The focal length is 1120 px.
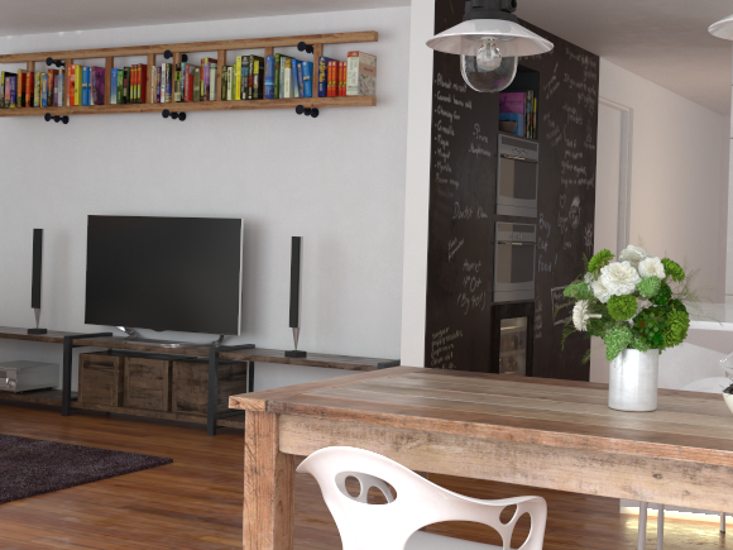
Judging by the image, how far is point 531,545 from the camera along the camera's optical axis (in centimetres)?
276

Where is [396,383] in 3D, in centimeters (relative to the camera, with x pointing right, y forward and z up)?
(9, 343, -33)

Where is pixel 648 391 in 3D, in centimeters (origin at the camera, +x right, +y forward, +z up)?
(75, 294, -31)

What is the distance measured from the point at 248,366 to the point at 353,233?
1.11 m

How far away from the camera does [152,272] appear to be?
712 cm

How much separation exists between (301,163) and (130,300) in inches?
56.5

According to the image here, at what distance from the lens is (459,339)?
6047 mm

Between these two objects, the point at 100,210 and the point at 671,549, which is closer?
the point at 671,549

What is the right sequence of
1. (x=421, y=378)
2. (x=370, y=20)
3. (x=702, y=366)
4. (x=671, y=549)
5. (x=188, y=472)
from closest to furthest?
(x=421, y=378)
(x=671, y=549)
(x=702, y=366)
(x=188, y=472)
(x=370, y=20)

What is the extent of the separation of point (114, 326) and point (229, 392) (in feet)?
3.74

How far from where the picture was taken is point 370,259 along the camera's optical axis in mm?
6519

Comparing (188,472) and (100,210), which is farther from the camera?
(100,210)

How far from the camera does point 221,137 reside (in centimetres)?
707

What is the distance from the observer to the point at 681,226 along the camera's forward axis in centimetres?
975

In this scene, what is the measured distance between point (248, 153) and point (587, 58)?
241 centimetres

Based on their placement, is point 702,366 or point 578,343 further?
point 578,343

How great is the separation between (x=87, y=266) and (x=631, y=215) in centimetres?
401

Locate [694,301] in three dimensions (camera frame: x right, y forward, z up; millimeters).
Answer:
(892, 2990, -73)

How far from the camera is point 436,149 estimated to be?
5.73 m

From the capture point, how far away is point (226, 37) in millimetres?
7041

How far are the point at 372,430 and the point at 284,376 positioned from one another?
3951 mm

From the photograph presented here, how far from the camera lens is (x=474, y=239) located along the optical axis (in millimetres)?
6156

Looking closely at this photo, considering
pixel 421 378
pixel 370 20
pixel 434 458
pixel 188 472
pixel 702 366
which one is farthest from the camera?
pixel 370 20
